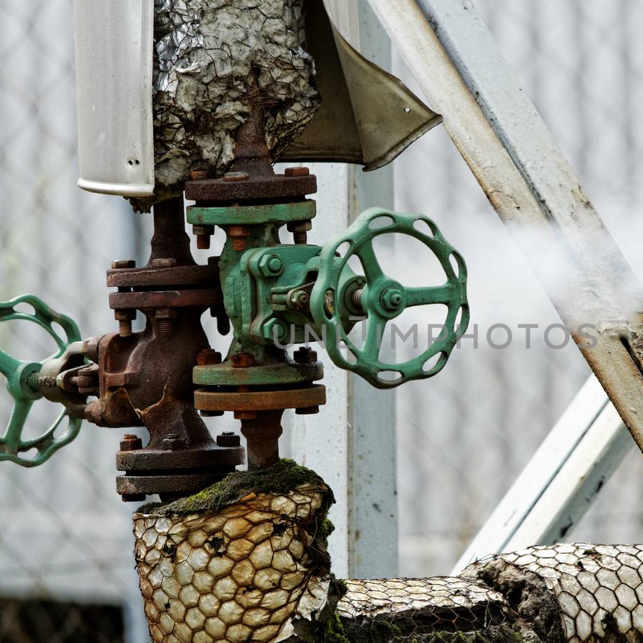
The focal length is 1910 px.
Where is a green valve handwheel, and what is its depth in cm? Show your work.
Pixel: (385, 297)
Edges: (376, 207), (392, 385)
Size in pixels = sqrt((392 - 376)^2 + (385 - 207)^2) = 179 px
Real size: about 14.4 cm
Depth = focal length * real size / size in pixels = 1910 * 14.4 / 179 = 153.7 cm
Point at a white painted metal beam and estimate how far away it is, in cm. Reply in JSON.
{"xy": [353, 398], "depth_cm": 217.7}
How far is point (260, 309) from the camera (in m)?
1.61
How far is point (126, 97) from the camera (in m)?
1.63
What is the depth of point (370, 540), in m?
2.20
